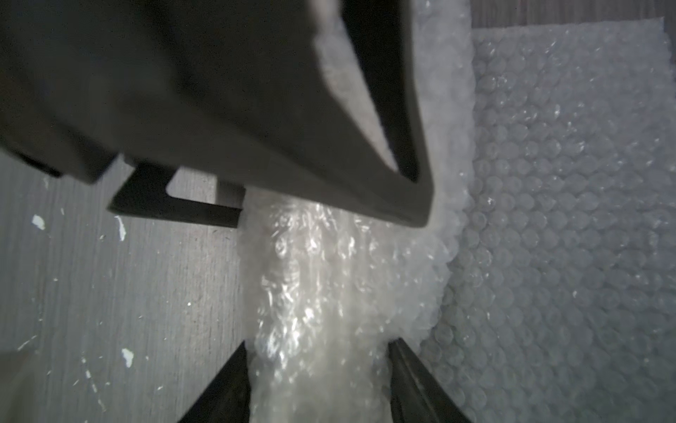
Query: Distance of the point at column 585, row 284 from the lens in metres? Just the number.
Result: 0.123
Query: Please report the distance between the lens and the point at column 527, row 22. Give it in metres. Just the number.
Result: 0.138
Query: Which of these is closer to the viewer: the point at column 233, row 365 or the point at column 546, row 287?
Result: point at column 233, row 365
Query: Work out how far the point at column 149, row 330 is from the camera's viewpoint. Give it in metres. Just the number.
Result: 0.148
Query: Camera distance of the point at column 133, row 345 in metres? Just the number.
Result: 0.148
